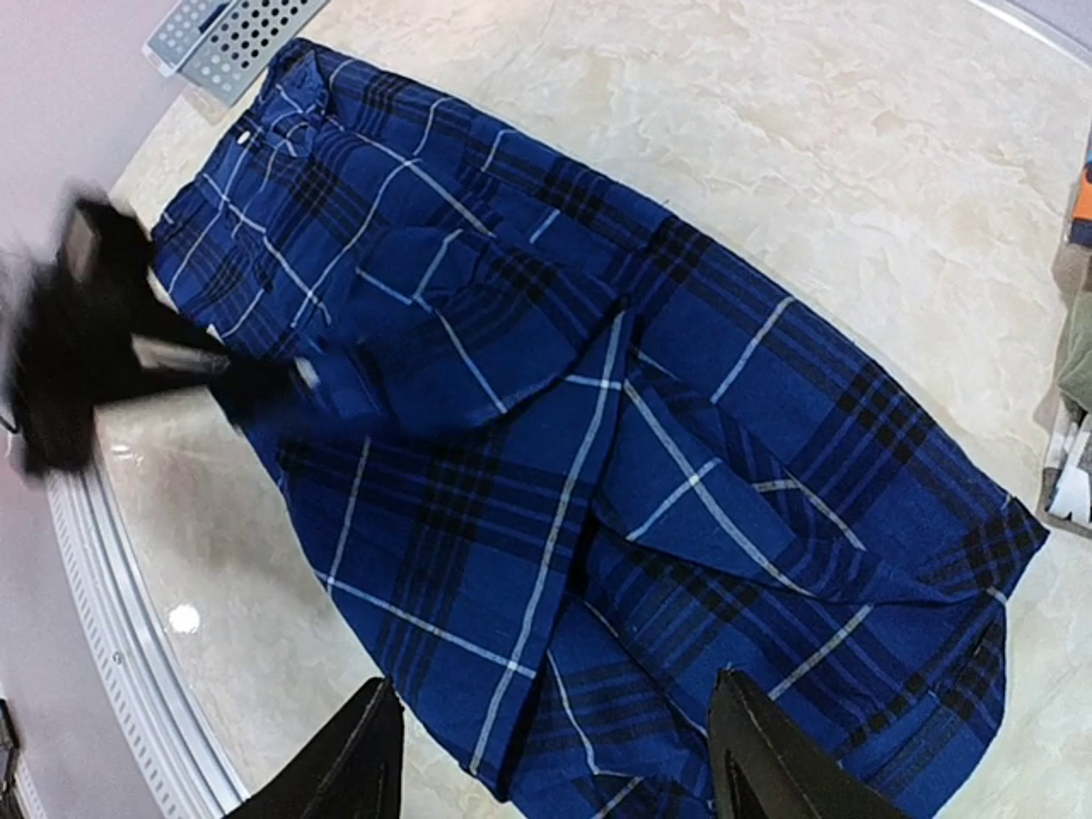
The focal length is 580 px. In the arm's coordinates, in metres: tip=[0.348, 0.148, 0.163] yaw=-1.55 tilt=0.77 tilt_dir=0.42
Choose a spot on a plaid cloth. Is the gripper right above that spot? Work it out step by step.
Plaid cloth: at (638, 482)
Spot straight below the gripper: (677, 622)
Error right in the image ≈ -0.012 m
Error up in the image ≈ 0.057 m
Image right, in the arm's axes = (cos(yaw), sin(yaw)) = (cos(-1.55), sin(-1.55)) = (0.021, -1.000)
Image up, in the arm's axes = (-sin(yaw), cos(yaw)) = (1.000, 0.021)
Move = error right × image right + error up × image up = -0.012 × (0.021, -1.000) + 0.057 × (1.000, 0.021) = (0.057, 0.013) m
New position = tip + move = (0.348, 0.148) + (0.057, 0.013) = (0.405, 0.161) m
Length of the move = √(0.057² + 0.013²) = 0.058 m
Lined up (within 0.02 m)? 0.058 ≥ 0.02, so no
